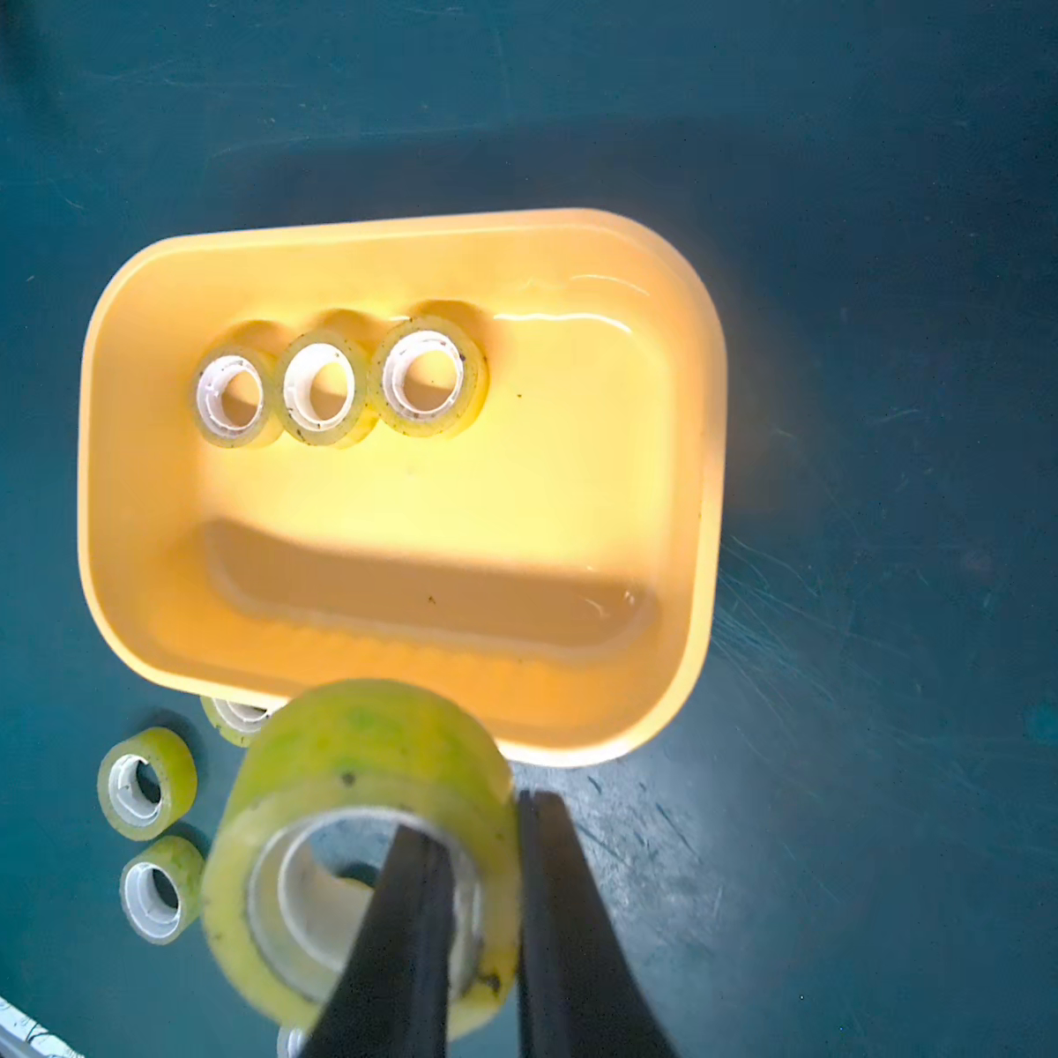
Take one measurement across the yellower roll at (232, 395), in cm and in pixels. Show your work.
True span ≈ 3.4 cm
Opposite edges: (192, 400), (269, 392)
Span in pixels = √((269 - 192)² + (400 - 392)²) = 77 px
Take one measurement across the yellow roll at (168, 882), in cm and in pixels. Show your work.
True span ≈ 4.9 cm
Opposite edges: (129, 922), (199, 852)
Span in pixels = √((199 - 129)² + (922 - 852)²) = 99 px
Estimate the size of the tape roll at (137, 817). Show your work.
True span ≈ 5.4 cm
Opposite edges: (102, 809), (193, 759)
Span in pixels = √((193 - 102)² + (809 - 759)²) = 104 px
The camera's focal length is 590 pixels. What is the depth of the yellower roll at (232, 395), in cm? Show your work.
Distance from the camera = focal length · true span / span in pixels = 590 · 3.4 / 77 = 26.1 cm
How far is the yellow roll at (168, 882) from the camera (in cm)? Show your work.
Distance from the camera = focal length · true span / span in pixels = 590 · 4.9 / 99 = 29.2 cm
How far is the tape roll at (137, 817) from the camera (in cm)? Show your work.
Distance from the camera = focal length · true span / span in pixels = 590 · 5.4 / 104 = 30.6 cm
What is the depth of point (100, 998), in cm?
33.7
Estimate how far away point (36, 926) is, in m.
0.351
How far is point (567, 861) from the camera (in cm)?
7.9
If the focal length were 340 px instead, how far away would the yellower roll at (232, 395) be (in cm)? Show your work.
Distance from the camera = focal length · true span / span in pixels = 340 · 3.4 / 77 = 15.0 cm
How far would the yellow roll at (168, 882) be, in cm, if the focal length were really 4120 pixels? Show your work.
Distance from the camera = focal length · true span / span in pixels = 4120 · 4.9 / 99 = 203.9 cm
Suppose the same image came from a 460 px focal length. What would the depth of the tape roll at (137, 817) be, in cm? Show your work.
Distance from the camera = focal length · true span / span in pixels = 460 · 5.4 / 104 = 23.9 cm
